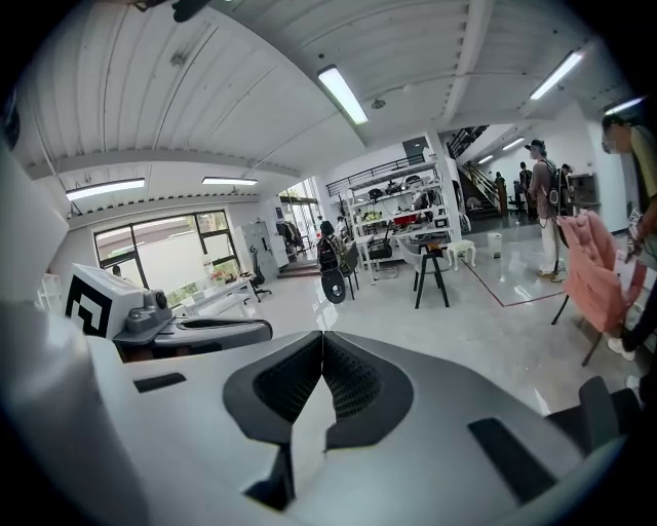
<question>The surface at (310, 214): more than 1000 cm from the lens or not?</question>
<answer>no</answer>
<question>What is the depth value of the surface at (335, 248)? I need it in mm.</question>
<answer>2060 mm</answer>
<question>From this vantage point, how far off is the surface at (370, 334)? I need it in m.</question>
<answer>1.423 m</answer>
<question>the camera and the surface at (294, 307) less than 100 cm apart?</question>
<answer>no</answer>
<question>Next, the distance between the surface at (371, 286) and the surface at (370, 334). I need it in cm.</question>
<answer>118.9 cm</answer>
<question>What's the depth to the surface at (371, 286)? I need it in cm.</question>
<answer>253.2 cm</answer>
